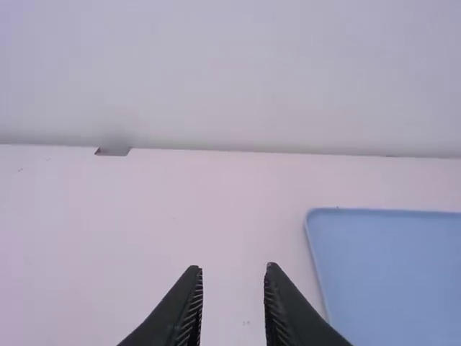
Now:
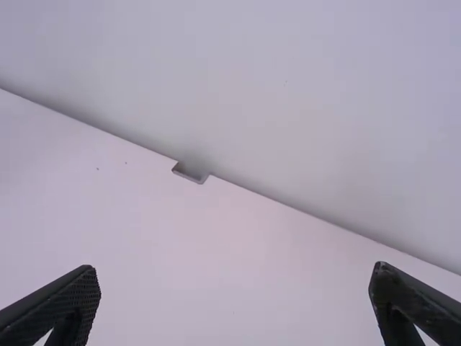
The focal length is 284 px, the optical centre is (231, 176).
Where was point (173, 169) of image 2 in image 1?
[96, 152]
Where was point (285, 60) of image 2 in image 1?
[156, 23]
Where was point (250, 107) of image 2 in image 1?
[144, 73]
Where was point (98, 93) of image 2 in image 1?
[1, 109]
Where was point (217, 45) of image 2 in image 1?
[98, 26]
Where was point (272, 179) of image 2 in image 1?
[185, 133]
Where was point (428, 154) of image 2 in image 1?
[283, 64]
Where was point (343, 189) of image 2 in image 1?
[241, 118]
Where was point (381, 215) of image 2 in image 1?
[277, 130]
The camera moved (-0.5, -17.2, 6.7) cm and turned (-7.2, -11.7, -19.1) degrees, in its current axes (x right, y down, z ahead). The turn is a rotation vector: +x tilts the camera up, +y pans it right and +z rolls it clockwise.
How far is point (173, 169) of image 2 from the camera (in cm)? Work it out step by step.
In image 1: (96, 152)
Lens distortion: small
With the camera's turn undone = (96, 152) rotated by (7.2, 11.7, 19.1) degrees = (178, 87)
Parallax in y = 87 - 169 = -82 px
Pixels from centre = 87 - 176 = -89 px
Depth = (focal length · move down - pixels from centre · move ahead) / parallax = (284 · (-17.2) - (-89) · 6.7) / (-82) = (-4884.8 - (-596.3)) / (-82) = -4288.5 / (-82) = 52.3 cm
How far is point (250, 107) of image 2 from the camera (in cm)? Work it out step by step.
In image 1: (144, 73)
Lens distortion: small
With the camera's turn undone = (144, 73) rotated by (7.2, 11.7, 19.1) degrees = (245, 20)
Parallax in y = 20 - 107 = -87 px
Pixels from centre = 20 - 176 = -156 px
Depth = (focal length · move down - pixels from centre · move ahead) / parallax = (284 · (-17.2) - (-156) · 6.7) / (-87) = (-4884.8 - (-1045.2)) / (-87) = -3839.6 / (-87) = 44.1 cm
